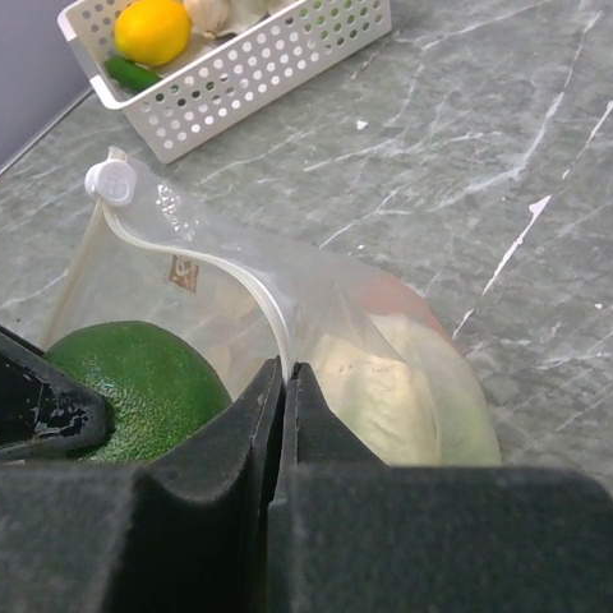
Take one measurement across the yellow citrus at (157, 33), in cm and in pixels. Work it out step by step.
Real size ≈ 7.6 cm
Opposite edges: (115, 33), (189, 33)
Size in pixels = 189 − 115 = 74 px
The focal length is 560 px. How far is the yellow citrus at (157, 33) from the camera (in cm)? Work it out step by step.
Depth = focal length × real size / size in pixels = 560 × 7.6 / 74 = 57.5 cm
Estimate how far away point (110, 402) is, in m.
0.154
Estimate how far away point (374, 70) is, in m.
0.536
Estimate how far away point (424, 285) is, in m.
0.407
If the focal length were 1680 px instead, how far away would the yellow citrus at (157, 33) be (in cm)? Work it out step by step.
Depth = focal length × real size / size in pixels = 1680 × 7.6 / 74 = 172.5 cm
